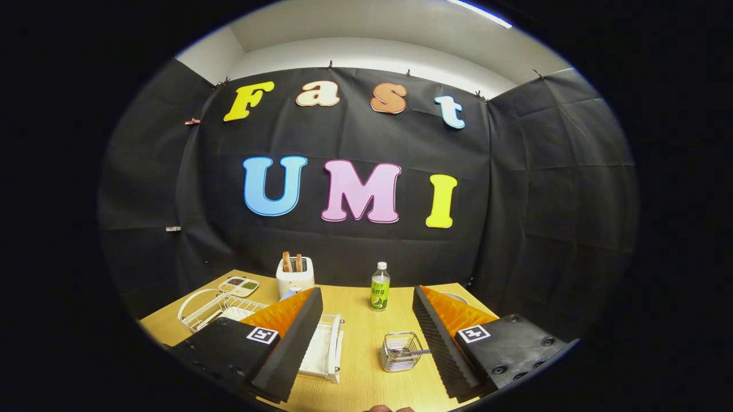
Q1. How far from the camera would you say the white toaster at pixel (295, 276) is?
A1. About 508 mm.

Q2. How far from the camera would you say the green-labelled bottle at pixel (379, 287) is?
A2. About 556 mm.

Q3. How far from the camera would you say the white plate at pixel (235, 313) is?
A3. About 390 mm.

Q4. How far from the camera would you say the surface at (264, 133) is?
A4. About 725 mm.

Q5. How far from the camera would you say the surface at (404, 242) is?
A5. About 863 mm.

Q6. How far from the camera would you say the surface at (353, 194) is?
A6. About 806 mm.

